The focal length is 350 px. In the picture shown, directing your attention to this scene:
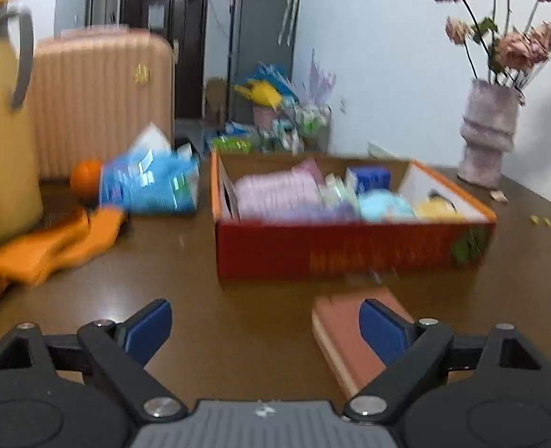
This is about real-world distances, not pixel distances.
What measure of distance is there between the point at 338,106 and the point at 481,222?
6.033 ft

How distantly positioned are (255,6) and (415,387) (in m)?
3.171

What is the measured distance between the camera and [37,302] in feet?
0.876

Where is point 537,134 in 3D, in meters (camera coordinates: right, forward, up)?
(0.691, 0.715, 0.230)

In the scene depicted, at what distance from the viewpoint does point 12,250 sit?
1.025ft

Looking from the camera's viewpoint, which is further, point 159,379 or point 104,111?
point 104,111

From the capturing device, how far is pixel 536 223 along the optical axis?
541 mm

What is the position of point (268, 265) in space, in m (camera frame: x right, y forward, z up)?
(-0.006, 0.328, -0.039)

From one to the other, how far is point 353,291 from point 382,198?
17.3 cm

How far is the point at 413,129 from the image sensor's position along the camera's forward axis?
1319 mm

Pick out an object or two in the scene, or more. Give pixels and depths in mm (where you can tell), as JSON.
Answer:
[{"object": "orange cloth", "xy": [37, 254], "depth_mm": 317}, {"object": "reddish book", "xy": [356, 344]}, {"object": "blue tissue pack", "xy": [150, 183], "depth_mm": 428}, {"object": "orange fruit", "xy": [86, 176], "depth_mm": 445}, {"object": "red cardboard box", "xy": [343, 254], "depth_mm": 334}]

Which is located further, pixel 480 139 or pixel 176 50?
pixel 176 50

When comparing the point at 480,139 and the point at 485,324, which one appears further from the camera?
the point at 480,139

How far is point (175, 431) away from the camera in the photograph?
0.170 feet

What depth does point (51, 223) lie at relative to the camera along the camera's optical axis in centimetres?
39.2

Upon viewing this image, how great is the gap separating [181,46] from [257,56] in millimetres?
1871

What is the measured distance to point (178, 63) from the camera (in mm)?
4184

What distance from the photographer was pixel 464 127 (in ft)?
2.290
